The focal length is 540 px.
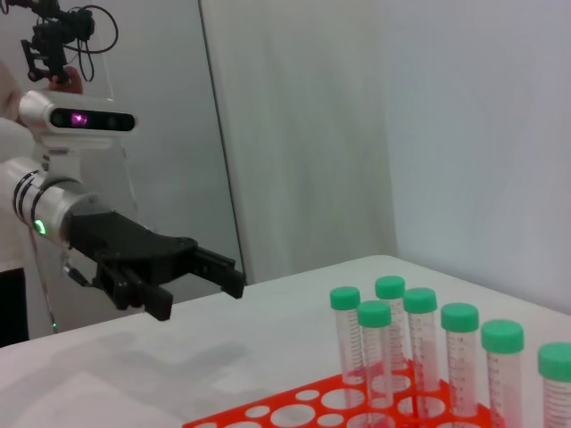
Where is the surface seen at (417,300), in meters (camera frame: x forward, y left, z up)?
(0.340, -0.079, -0.054)

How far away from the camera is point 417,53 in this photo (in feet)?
2.376

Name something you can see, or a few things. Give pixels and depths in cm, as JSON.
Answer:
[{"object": "tubes", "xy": [375, 315], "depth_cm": 33.3}]

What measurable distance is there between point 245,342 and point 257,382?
0.098 m

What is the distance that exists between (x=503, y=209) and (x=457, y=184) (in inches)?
3.20

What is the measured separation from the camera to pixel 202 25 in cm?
172.5

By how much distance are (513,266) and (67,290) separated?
1673 millimetres

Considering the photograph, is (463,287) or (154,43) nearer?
(463,287)

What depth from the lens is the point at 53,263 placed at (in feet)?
6.238

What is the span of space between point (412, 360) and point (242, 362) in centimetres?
23.9

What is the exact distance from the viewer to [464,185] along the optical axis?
701 millimetres

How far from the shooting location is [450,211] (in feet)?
2.438

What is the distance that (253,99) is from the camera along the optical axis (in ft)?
4.743

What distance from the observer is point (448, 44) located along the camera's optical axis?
66.5cm

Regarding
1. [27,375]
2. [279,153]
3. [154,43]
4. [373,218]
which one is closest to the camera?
[27,375]

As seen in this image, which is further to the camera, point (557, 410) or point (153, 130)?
point (153, 130)

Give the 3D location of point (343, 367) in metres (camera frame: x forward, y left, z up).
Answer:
(0.376, -0.036, -0.106)

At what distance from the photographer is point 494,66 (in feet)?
1.994
